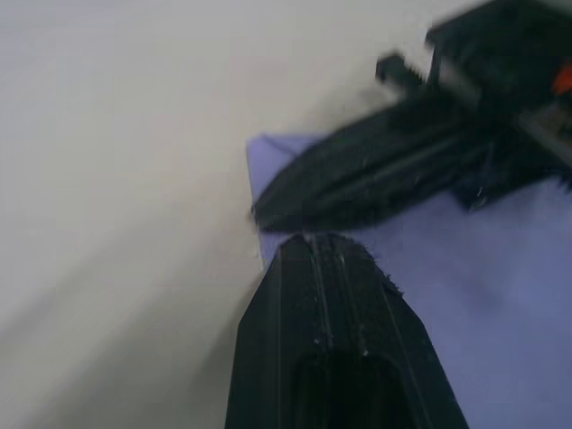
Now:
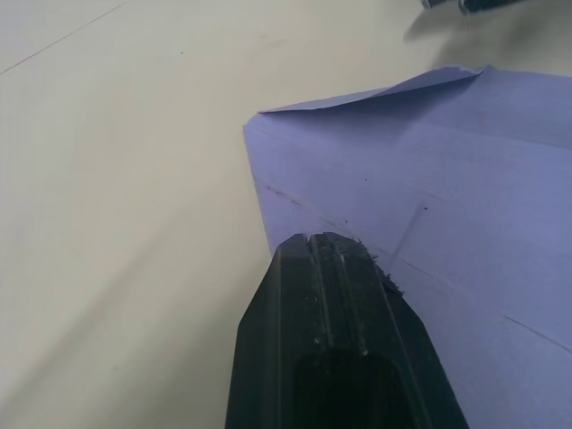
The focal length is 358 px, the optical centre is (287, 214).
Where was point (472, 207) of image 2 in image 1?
[426, 273]
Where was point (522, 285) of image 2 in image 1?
[460, 347]
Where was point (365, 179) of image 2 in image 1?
hidden
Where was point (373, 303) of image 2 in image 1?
on the gripper
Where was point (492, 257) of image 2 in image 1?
[438, 320]
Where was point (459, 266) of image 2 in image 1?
hidden
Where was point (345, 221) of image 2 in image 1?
hidden
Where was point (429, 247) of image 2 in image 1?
hidden
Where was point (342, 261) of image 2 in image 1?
on the gripper
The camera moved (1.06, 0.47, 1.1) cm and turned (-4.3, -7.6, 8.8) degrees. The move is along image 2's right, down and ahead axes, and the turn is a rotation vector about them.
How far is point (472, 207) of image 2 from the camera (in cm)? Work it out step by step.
In image 1: (426, 273)
Lens distortion: small
With the camera's turn undone = (426, 273) rotated by (4.3, 7.6, -8.8) degrees = (488, 222)
Disparity in x = 488 − 472 = 16 px
Pixels from centre = 488 − 287 = 201 px
Depth = (focal length × move right − pixels from centre × move ahead) ÷ disparity = (358 × 1.06 − 201 × 1.1) ÷ 16 = (379.48 − 221.1) ÷ 16 = 158.38 ÷ 16 = 9.9 cm
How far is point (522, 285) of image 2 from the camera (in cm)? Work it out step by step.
In image 1: (460, 347)
Lens distortion: small
With the camera's turn undone = (460, 347) rotated by (4.3, 7.6, -8.8) degrees = (536, 294)
Disparity in x = 536 − 522 = 14 px
Pixels from centre = 536 − 287 = 249 px
Depth = (focal length × move right − pixels from centre × move ahead) ÷ disparity = (358 × 1.06 − 249 × 1.1) ÷ 14 = (379.48 − 273.9) ÷ 14 = 105.58 ÷ 14 = 7.5 cm
